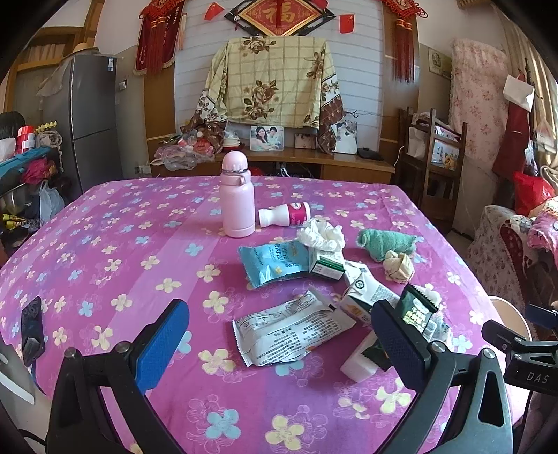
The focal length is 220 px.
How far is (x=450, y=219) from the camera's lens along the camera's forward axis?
1.235 meters

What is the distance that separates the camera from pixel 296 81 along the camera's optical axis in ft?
4.042

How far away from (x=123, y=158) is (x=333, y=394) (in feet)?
8.036

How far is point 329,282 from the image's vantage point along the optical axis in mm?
329

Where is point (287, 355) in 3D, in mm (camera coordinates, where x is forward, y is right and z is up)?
(211, 10, -126)

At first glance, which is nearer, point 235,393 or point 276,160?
point 235,393

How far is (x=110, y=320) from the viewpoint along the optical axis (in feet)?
0.769

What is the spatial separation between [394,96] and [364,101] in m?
0.292

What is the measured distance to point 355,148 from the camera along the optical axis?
60.89 inches

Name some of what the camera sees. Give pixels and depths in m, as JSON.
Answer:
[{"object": "small white bottle", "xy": [284, 214], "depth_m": 0.448}, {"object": "silver wrapper", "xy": [289, 330], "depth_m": 0.226}, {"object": "blue packet", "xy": [274, 260], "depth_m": 0.310}, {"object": "pink bottle", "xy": [237, 199], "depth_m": 0.387}]

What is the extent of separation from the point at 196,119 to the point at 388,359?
5.515 ft

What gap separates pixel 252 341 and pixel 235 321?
0.047 metres

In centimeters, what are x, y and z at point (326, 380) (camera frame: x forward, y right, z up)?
(19.4, 5.3, -15.4)

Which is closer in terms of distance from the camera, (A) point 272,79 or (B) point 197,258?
(B) point 197,258

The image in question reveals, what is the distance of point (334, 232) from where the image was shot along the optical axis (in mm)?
332

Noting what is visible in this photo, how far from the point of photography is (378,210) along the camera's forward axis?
0.566m

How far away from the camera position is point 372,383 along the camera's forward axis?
18.4cm

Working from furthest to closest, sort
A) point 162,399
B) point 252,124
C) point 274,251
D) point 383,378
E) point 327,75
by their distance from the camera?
point 252,124 → point 327,75 → point 274,251 → point 383,378 → point 162,399
